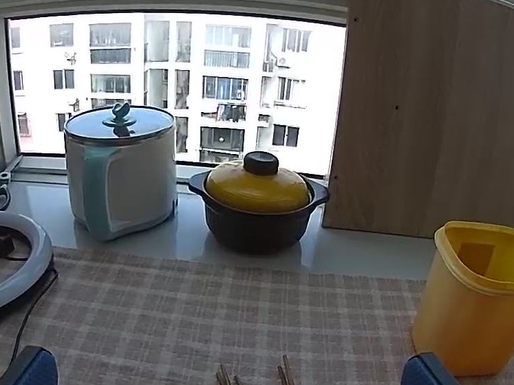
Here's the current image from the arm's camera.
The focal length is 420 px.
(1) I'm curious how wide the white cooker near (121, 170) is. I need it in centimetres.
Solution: 16.0 centimeters.
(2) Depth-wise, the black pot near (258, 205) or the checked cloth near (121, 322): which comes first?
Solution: The checked cloth.
